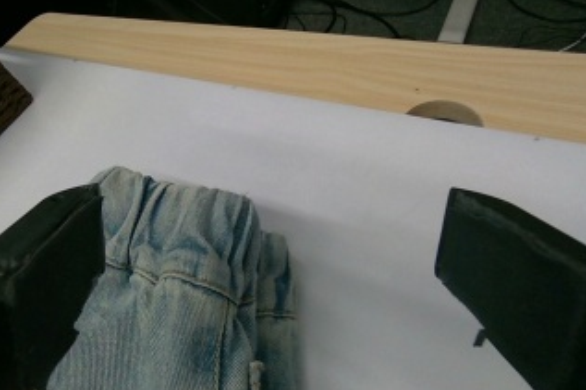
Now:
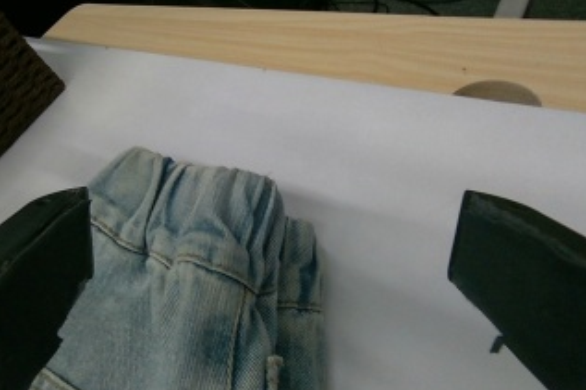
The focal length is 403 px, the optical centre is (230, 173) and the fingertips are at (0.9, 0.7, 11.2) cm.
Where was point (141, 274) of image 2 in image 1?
[125, 289]
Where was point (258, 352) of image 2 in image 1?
[242, 359]
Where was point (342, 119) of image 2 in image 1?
[309, 136]
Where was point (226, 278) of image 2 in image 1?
[211, 292]
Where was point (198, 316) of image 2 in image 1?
[187, 329]
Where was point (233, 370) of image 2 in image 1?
[220, 377]
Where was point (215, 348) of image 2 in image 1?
[202, 357]
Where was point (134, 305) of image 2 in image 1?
[120, 320]
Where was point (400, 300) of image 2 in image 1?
[366, 303]
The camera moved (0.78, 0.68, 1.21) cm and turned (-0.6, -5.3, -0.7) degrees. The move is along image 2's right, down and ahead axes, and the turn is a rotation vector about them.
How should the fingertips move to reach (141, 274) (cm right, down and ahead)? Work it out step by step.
Match in image 1: (125, 289)
Lens distortion: small
Corrected for the turn = (125, 289) rotated by (0.6, 5.3, 0.7) degrees = (163, 281)
Shift in x = 163 - 141 = 22 px
Pixels from centre = 163 - 230 = -67 px
Depth = (focal length * move right - pixels from centre * move ahead) / shift = (403 * 0.78 - (-67) * 1.21) / 22 = (314.34 - (-81.07)) / 22 = 395.41 / 22 = 18.0 cm
Right of the camera = (x - centre x) * depth / focal length = (141 - 230) * 18.0 / 403 = -4.0 cm
Down from the camera = (y - centre y) * depth / focal length = (274 - 173) * 18.0 / 403 = 4.5 cm
From the fingertips = (right, down, depth) - fingertips = (-4.0, 4.5, 18.0) - (0.9, 0.7, 11.2) = (-4.9, 3.8, 6.8) cm
Is that point where the fingertips would close? no
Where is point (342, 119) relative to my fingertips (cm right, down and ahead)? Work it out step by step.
Match in image 1: (309, 136)
Lens distortion: small
Corrected for the turn = (309, 136) rotated by (0.6, 5.3, 0.7) degrees = (349, 132)
Shift in y = 132 - 119 = 13 px
Pixels from centre = 132 - 173 = -41 px
Depth = (focal length * move down - pixels from centre * move ahead) / shift = (403 * 0.68 - (-41) * 1.21) / 13 = (274.04 - (-49.61)) / 13 = 323.65 / 13 = 24.9 cm
Right of the camera = (x - centre x) * depth / focal length = (342 - 230) * 24.9 / 403 = 6.9 cm
Down from the camera = (y - centre y) * depth / focal length = (119 - 173) * 24.9 / 403 = -3.3 cm
From the fingertips = (right, down, depth) - fingertips = (6.9, -3.3, 24.9) - (0.9, 0.7, 11.2) = (6.0, -4.0, 13.7) cm
Is that point where the fingertips would close? no
